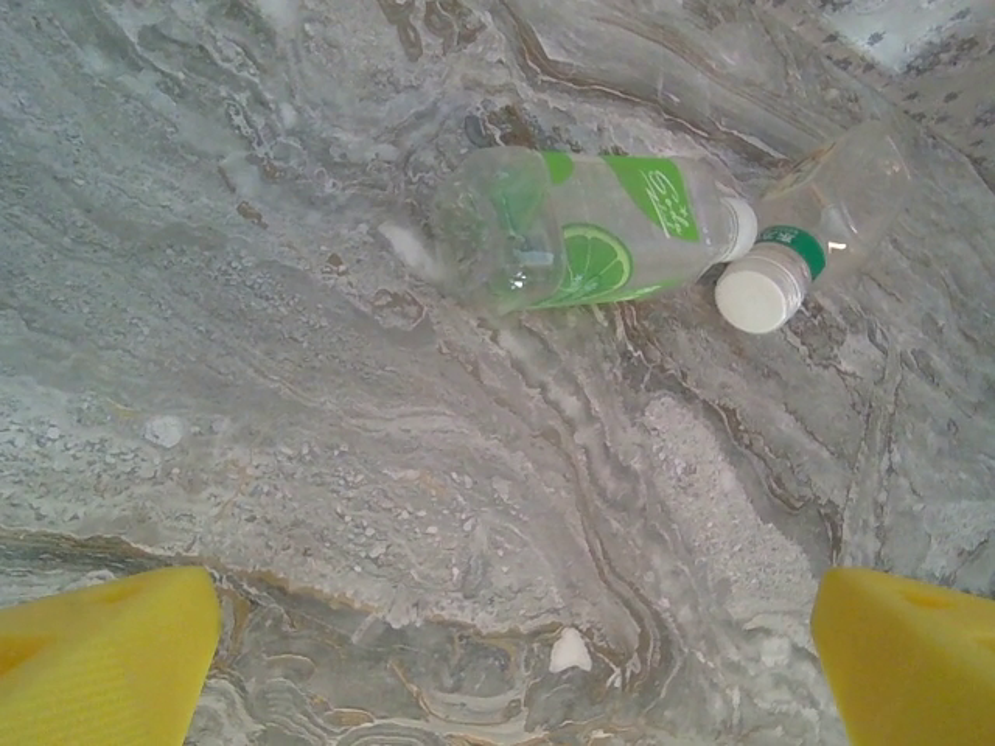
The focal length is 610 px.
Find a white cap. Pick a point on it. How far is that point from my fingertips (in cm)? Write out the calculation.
Where the fingertips would meet: pixel (513, 603), depth ≈ 9.3 cm
White cap: pixel (756, 299), depth ≈ 30.6 cm
Ahead = object depth − fingertip depth = 30.6 − 9.3 = 21.3 cm
Right of the fingertips ≈ 12.5 cm
Down from the fingertips ≈ -7.3 cm
Straight-line distance = √(ahead² + right² + down²) = √(21.3² + 12.5² + (-7.3)²) = 25.8 cm
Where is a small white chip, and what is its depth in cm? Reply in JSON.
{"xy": [572, 651], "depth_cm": 25.6}
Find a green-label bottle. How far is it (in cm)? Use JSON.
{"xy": [583, 227], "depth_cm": 22.3}
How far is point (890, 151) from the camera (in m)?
0.36
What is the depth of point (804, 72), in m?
0.44
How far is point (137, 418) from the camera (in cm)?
19.2
